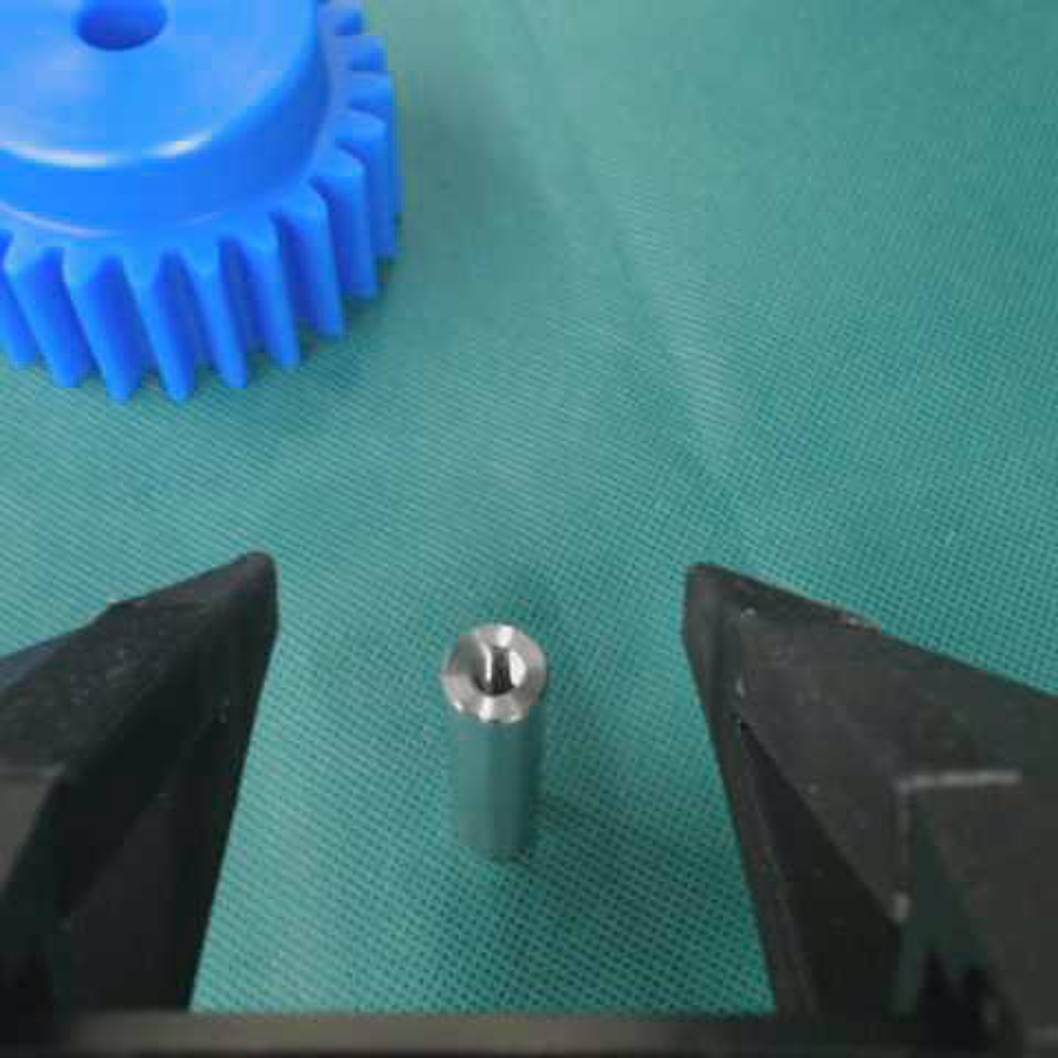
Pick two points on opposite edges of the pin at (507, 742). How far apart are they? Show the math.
Real span: about 1.0 cm
Edge pixels: (455, 742), (543, 742)
Apparent span = 543 - 455 = 88 px
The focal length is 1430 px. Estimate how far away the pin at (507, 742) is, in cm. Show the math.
Distance = focal length * real span / apparent span = 1430 * 1.0 / 88 = 16.2 cm
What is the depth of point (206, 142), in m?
0.205
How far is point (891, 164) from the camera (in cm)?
26.1
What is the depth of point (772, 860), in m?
0.136
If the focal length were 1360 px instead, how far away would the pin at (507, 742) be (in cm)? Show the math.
Distance = focal length * real span / apparent span = 1360 * 1.0 / 88 = 15.5 cm
